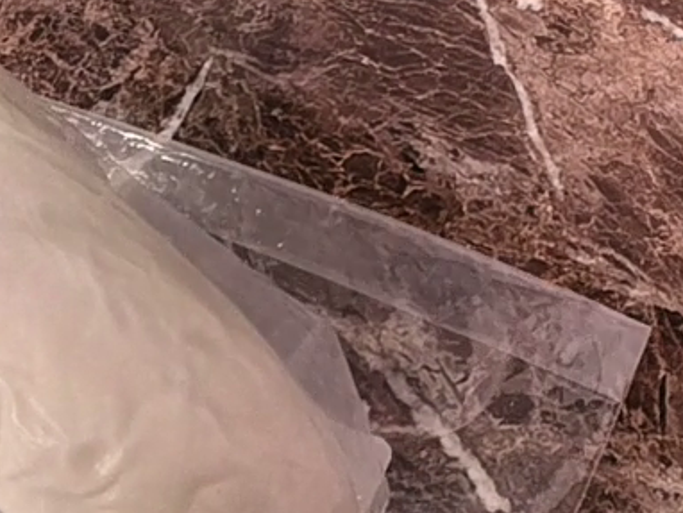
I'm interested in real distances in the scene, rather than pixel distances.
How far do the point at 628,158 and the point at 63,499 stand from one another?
16.8 centimetres

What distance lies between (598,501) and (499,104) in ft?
0.38

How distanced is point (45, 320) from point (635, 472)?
6.14 inches

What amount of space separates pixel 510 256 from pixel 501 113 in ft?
0.13

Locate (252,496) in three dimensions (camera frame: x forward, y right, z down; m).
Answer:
(0.089, -0.013, 0.037)

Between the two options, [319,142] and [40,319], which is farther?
[319,142]

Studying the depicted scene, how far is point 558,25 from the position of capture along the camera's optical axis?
17.4cm

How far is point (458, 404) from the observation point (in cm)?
15.7

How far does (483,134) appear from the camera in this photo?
6.62 inches

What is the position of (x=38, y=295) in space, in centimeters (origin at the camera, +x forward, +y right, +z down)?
(8.3, -4.5, 0.6)

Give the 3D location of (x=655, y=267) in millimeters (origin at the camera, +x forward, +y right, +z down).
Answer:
(164, 92, 2)

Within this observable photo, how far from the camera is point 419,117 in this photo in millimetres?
169

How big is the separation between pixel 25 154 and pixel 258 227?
77 mm

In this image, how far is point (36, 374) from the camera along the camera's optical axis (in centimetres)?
8.0

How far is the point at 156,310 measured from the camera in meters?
0.09

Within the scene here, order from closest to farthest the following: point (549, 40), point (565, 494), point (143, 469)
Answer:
point (143, 469) → point (565, 494) → point (549, 40)

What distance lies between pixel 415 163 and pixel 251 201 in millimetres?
46

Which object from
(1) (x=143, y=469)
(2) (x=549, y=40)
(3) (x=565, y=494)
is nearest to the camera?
(1) (x=143, y=469)

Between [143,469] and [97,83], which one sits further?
[97,83]

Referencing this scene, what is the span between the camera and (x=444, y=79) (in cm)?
17.0

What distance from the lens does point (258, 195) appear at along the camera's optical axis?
16.4 cm

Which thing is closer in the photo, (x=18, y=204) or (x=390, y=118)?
(x=18, y=204)

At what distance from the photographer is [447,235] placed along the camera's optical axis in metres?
0.16
